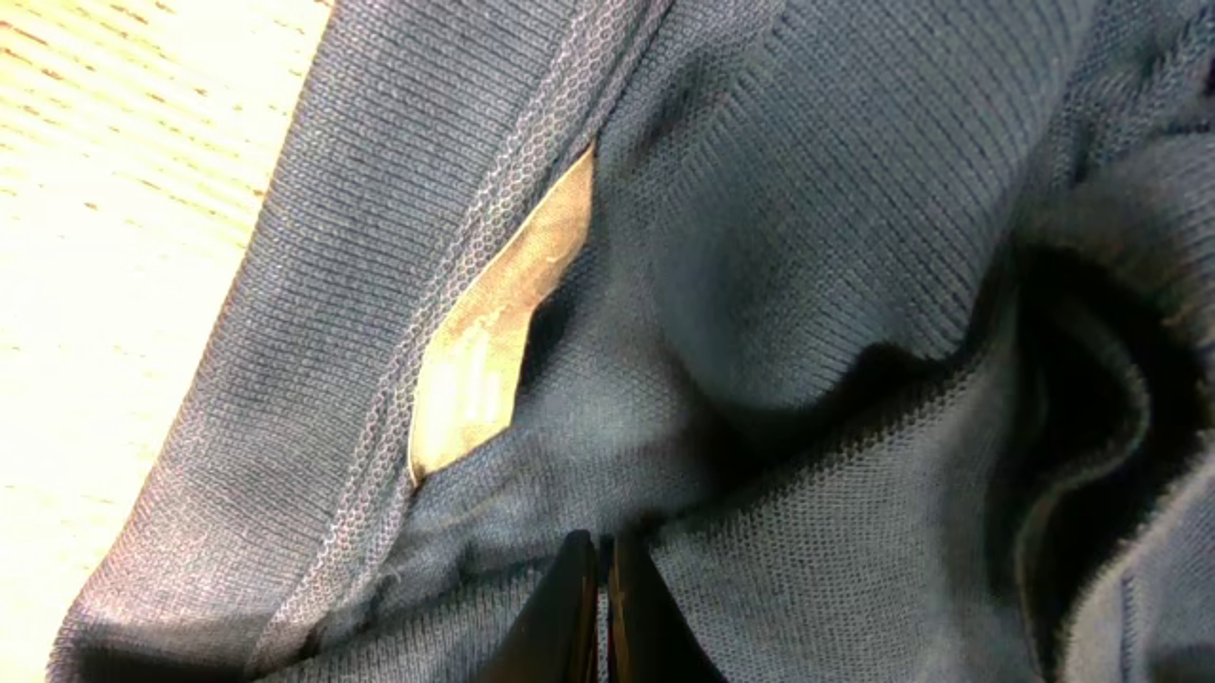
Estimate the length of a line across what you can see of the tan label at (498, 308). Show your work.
Physical size ≈ 4.3 cm
Edge pixels: (432, 472), (547, 191)
Size in pixels = √((547 - 432)² + (472 - 191)²) = 304 px
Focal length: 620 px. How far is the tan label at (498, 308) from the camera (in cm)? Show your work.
Distance = focal length · physical size / size in pixels = 620 · 4.3 / 304 = 8.8 cm
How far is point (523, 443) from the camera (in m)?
0.09
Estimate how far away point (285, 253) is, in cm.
7.8
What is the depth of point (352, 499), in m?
0.09
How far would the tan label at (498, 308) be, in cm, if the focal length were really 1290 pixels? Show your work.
Distance = focal length · physical size / size in pixels = 1290 · 4.3 / 304 = 18.2 cm
